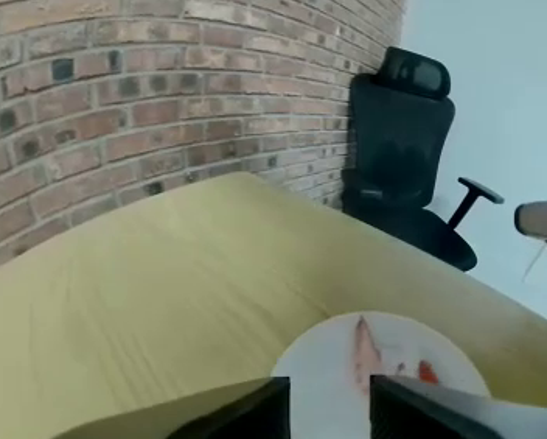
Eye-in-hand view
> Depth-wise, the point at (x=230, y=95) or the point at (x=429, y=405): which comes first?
The point at (x=429, y=405)
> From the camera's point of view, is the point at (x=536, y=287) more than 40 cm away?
Yes
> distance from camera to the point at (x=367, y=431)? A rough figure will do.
About 9 cm
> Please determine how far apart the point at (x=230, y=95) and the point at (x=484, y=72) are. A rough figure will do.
About 111 cm
